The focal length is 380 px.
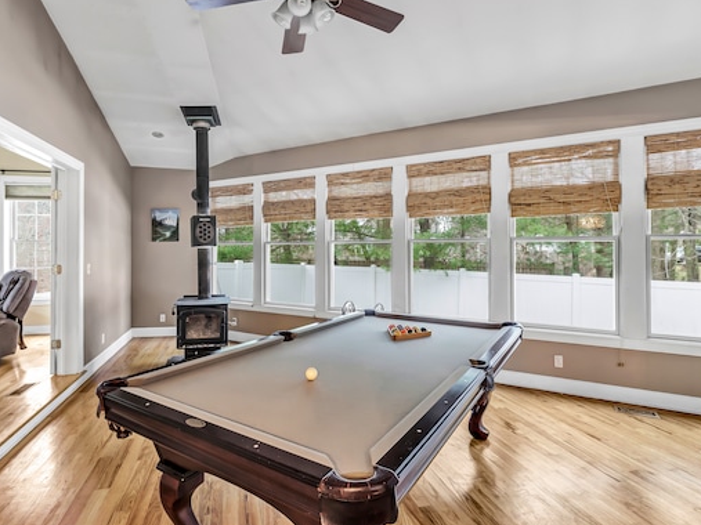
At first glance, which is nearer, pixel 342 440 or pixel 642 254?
pixel 342 440

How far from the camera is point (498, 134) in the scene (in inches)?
148

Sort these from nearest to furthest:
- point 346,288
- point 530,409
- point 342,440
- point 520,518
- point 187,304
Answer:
1. point 342,440
2. point 520,518
3. point 530,409
4. point 187,304
5. point 346,288

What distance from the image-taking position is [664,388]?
3240 millimetres

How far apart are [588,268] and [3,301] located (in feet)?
20.8

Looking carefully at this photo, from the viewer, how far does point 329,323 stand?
2750mm

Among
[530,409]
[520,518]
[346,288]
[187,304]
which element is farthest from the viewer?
[346,288]

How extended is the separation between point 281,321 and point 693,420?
4165 mm

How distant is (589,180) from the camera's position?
135 inches

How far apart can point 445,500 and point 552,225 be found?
268 centimetres

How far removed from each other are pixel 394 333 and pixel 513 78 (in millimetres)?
2487

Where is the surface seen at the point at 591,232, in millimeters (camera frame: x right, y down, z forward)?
(2199, -276, 3513)

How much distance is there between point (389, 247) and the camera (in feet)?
14.6

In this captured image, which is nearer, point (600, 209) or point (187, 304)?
point (600, 209)

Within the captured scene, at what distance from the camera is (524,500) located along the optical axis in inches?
81.1

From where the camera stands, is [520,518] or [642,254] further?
[642,254]

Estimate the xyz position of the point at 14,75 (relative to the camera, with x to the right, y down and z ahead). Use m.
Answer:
(-2.39, -1.34, 2.60)

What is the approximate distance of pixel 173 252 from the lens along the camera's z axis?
554cm

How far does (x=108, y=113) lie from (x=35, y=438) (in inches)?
137

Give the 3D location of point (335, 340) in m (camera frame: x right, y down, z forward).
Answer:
(-0.10, 0.49, 2.40)

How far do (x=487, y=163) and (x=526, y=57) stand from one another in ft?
3.36

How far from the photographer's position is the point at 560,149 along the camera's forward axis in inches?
139

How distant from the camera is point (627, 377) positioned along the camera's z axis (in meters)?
3.35
